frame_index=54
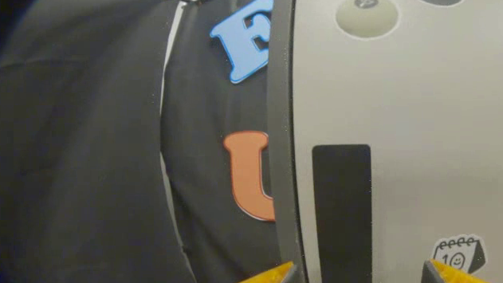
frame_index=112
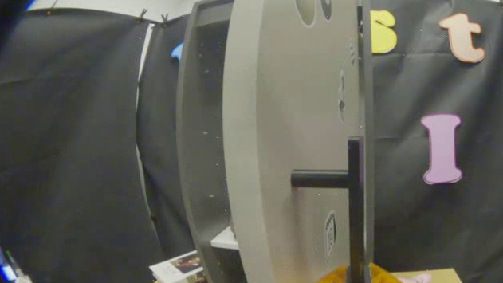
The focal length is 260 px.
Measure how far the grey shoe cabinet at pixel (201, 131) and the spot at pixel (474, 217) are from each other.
42.5 inches
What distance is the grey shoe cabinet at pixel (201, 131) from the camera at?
24.5 inches
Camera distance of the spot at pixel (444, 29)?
30.4 inches
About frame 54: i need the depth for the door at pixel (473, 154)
5.3 inches
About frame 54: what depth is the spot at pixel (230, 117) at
31.5 inches
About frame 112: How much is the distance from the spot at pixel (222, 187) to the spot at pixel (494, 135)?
40.2 inches
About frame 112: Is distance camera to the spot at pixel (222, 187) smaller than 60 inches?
Yes
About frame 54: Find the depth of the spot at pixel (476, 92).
5.2 inches
